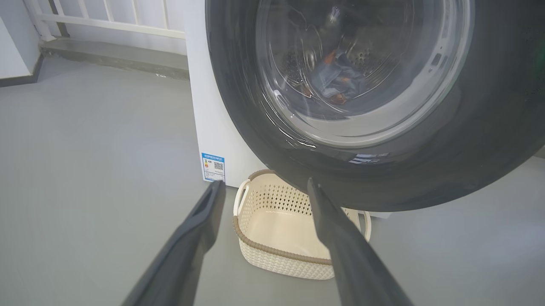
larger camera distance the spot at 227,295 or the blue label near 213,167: the blue label near 213,167
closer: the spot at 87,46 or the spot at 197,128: the spot at 197,128
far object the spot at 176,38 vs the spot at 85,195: the spot at 176,38
